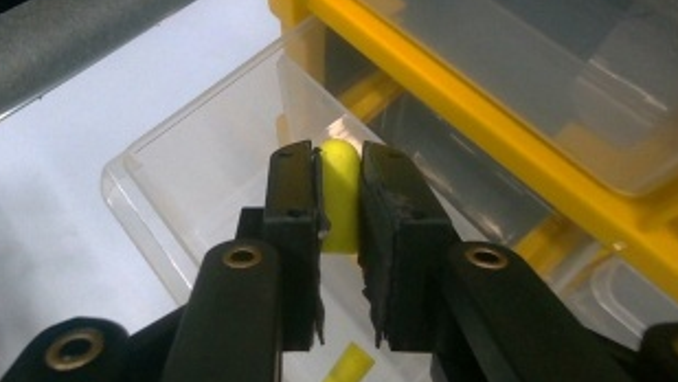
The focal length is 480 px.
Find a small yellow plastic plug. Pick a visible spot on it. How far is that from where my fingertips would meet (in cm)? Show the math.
Where the fingertips would meet: at (326, 185), depth ≈ 11.2 cm
Small yellow plastic plug: at (339, 192), depth ≈ 10.2 cm
Forward = object depth - fingertip depth = 10.2 - 11.2 = -1.0 cm
Right of the fingertips ≈ 0.2 cm
Down from the fingertips ≈ 0.1 cm
Distance = √(forward² + right² + down²) = √((-1.0)² + 0.2² + 0.1²) = 1.0 cm
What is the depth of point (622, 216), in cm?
11.9
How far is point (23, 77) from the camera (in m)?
1.133
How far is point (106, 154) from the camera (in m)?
0.387
